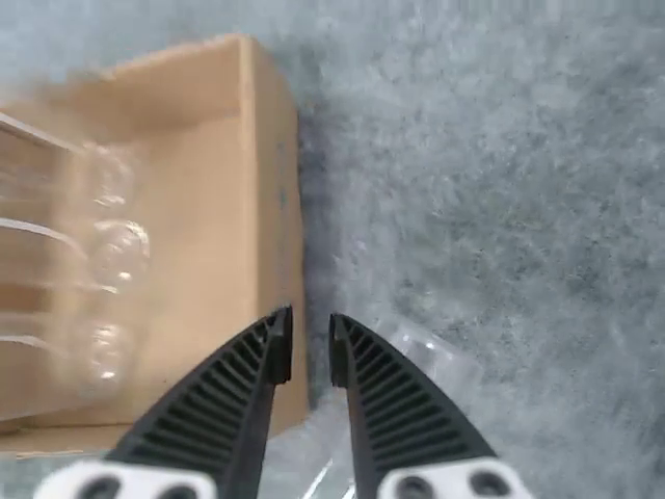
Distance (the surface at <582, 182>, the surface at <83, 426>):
10.0 inches
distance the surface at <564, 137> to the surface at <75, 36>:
11.5 inches
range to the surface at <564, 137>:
8.0 inches
